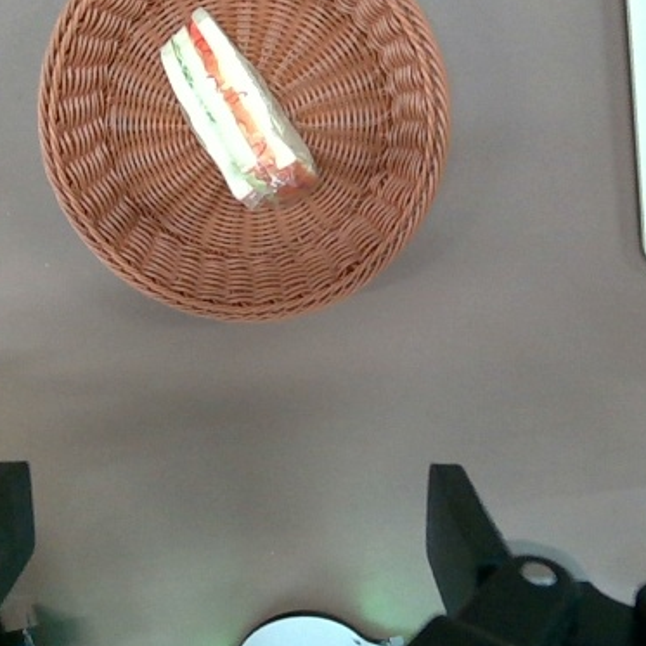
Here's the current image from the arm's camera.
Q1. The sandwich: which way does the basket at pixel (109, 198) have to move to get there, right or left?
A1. Right

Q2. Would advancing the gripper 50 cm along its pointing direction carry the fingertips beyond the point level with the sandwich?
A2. Yes

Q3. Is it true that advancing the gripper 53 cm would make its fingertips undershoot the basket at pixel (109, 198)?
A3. No

